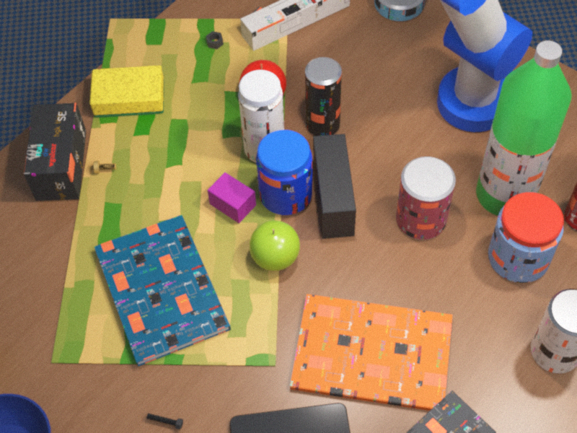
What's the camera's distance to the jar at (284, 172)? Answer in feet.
4.2 ft.
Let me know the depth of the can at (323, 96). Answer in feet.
4.5 ft.
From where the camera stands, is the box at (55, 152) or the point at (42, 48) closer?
The box at (55, 152).
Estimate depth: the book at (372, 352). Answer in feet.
4.1 ft.
